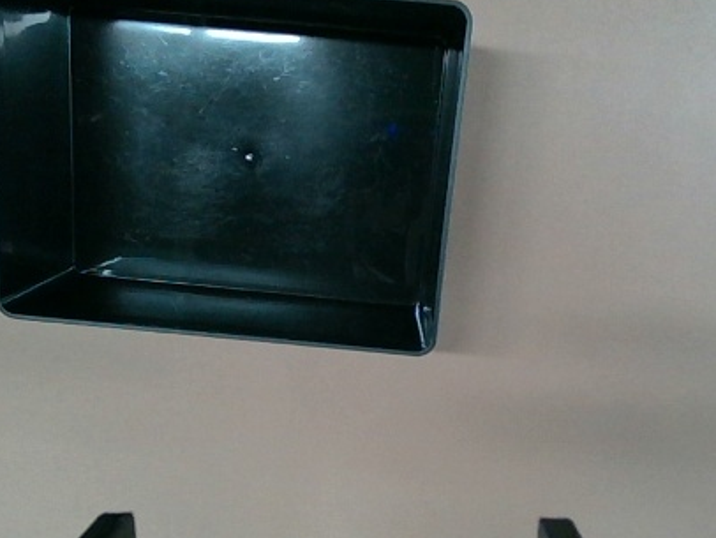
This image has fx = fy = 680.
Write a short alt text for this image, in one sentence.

An empty black plastic bin seen from above on a plain beige surface, with two dark gripper tips at the bottom edge.

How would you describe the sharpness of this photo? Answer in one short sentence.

The photo is slightly soft and grainy, but the main shapes are still clear.

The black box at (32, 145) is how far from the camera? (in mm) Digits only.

524

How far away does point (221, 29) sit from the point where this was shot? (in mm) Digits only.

546

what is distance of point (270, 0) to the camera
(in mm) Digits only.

477

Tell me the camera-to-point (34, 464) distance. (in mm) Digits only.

636

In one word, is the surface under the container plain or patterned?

Plain

